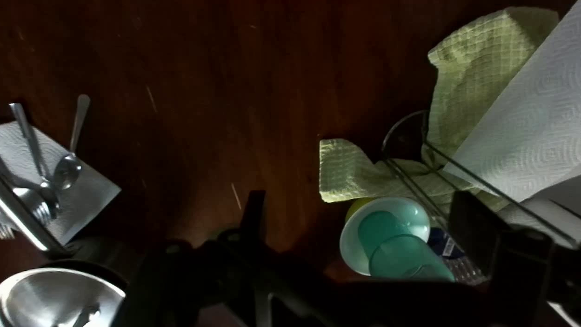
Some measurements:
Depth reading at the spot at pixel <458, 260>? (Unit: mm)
550
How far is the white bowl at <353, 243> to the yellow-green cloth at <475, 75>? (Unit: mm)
287
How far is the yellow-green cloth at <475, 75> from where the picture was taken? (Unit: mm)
446
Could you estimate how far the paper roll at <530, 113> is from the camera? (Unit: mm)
435
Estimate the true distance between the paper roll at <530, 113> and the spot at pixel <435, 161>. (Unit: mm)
135
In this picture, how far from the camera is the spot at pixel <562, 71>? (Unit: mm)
403
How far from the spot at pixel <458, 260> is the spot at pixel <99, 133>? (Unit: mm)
574
